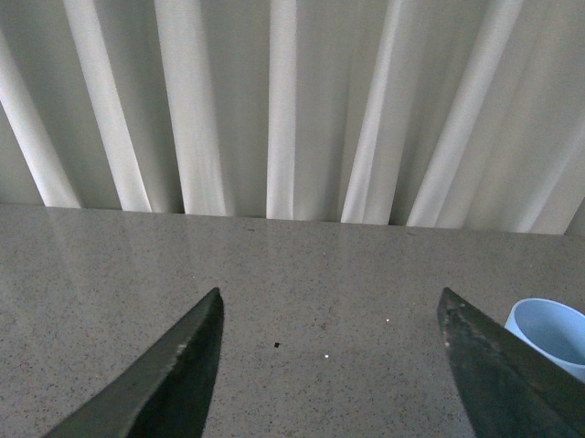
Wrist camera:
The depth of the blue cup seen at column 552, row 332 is 357 mm.
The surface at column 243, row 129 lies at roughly 605 mm from the camera.
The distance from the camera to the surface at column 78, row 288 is 501 mm.
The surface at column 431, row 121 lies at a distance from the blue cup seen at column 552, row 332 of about 348 mm.
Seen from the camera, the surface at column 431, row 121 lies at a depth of 574 mm.
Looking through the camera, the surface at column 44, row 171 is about 638 mm away.
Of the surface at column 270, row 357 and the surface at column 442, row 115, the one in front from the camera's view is the surface at column 270, row 357.
